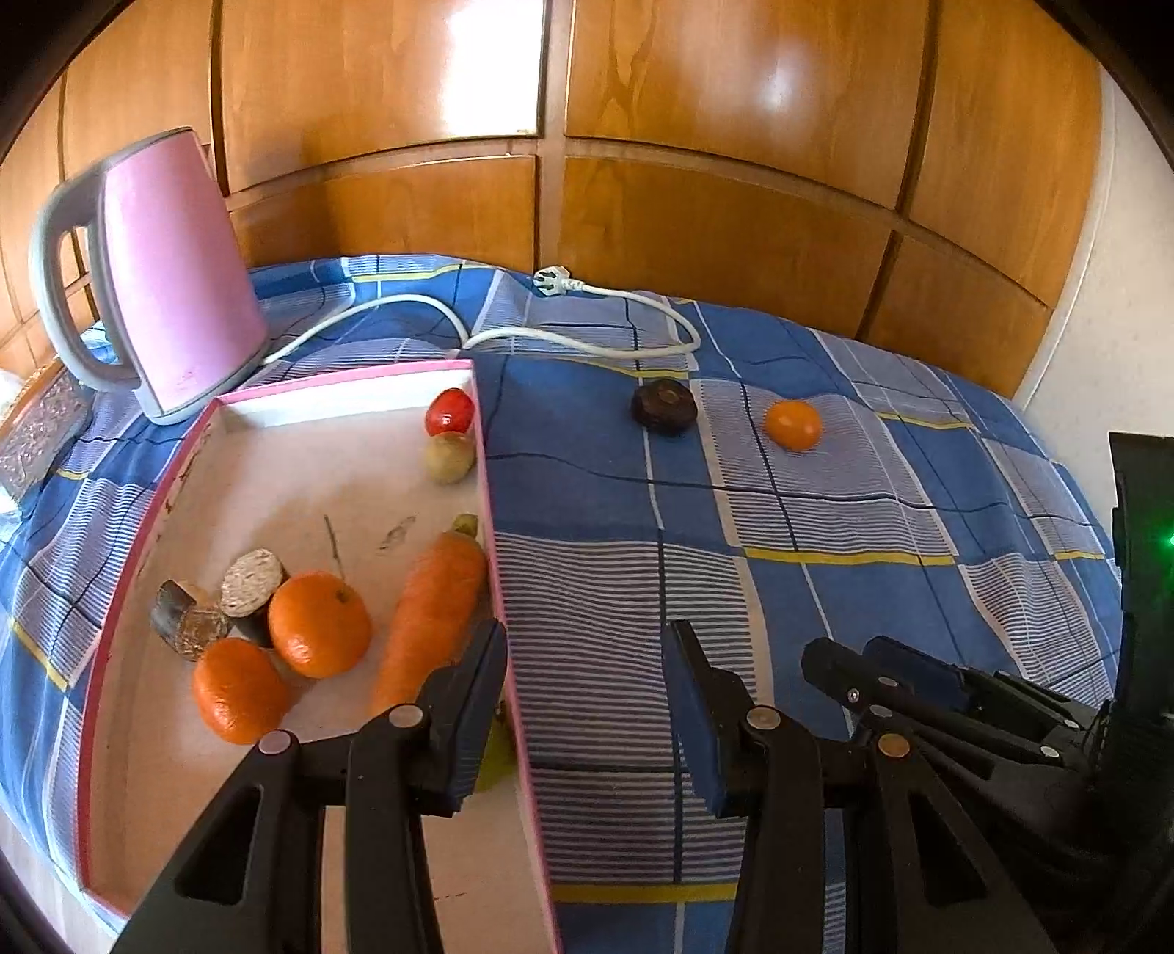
Would you mind estimating how wide the dark round fruit seen at (x=662, y=405) is?
Answer:
4.0 cm
For my depth test, please say which of the dark round fruit seen at (x=662, y=405) and the red tomato seen at (x=450, y=412) is the farther object.
Answer:
the dark round fruit
